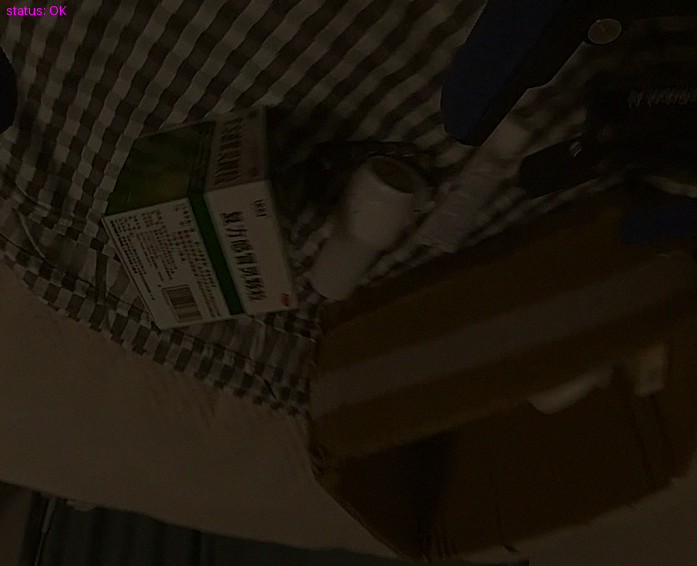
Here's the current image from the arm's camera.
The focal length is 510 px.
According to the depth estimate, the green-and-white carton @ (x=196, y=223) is 0.213 meters from the camera.
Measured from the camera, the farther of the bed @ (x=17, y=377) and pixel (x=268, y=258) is the bed @ (x=17, y=377).
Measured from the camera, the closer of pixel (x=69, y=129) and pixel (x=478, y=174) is pixel (x=69, y=129).
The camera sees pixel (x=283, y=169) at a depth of 0.300 meters.
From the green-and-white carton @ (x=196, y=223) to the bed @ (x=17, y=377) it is 0.265 meters.
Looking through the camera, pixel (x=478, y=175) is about 0.305 meters away.
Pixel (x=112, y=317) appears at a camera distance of 0.332 meters.
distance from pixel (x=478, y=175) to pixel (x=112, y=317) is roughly 0.264 meters
